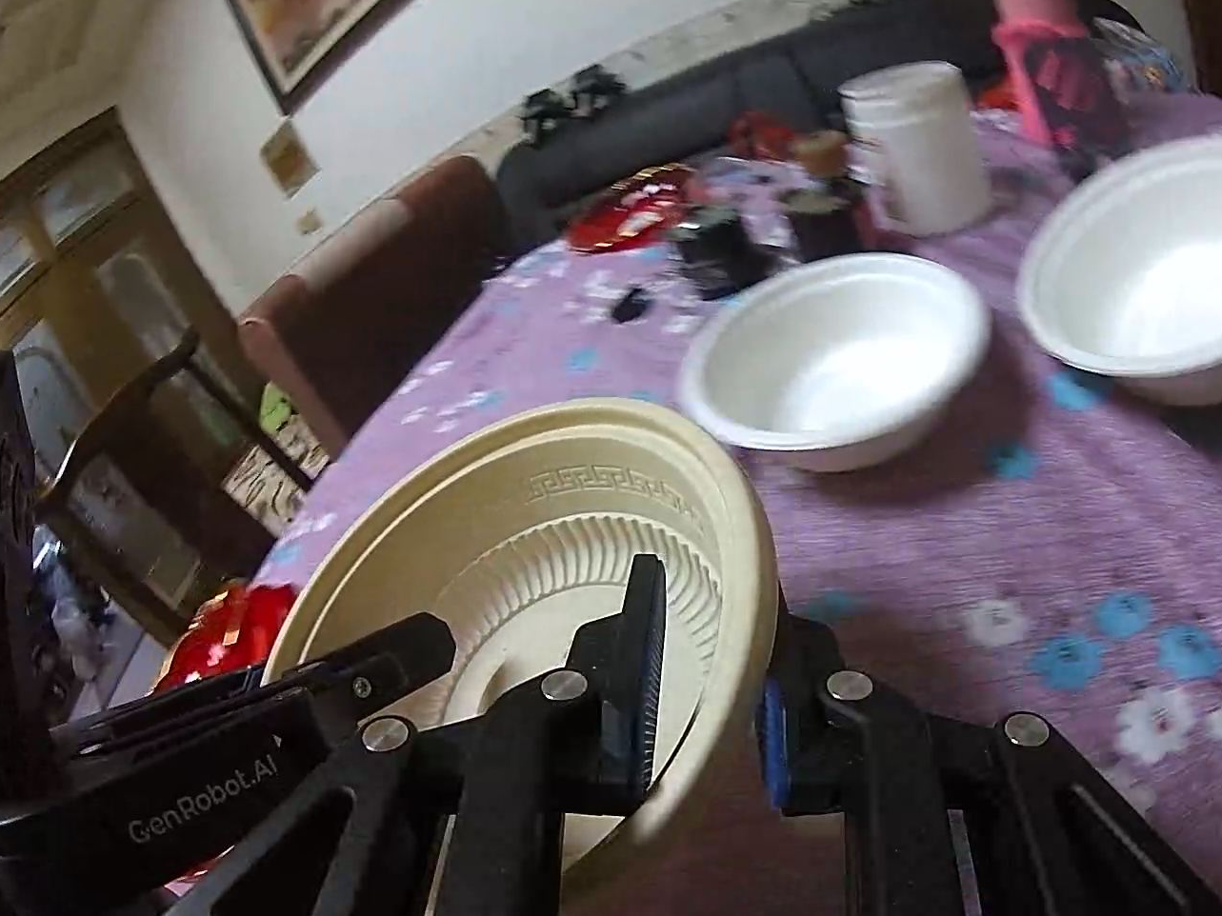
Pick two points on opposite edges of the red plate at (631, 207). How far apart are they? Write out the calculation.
Actual span: about 15.7 cm
Opposite edges: (568, 246), (690, 185)
Span in pixels = sqrt((690 - 568)^2 + (246 - 185)^2) = 136 px
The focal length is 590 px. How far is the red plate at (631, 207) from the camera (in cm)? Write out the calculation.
Distance from the camera = focal length * actual span / span in pixels = 590 * 15.7 / 136 = 68.1 cm
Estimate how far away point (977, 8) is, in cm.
100.8
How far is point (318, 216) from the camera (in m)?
2.112
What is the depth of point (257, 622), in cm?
22.0
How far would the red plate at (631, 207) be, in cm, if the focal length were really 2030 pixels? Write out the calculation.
Distance from the camera = focal length * actual span / span in pixels = 2030 * 15.7 / 136 = 234.3 cm
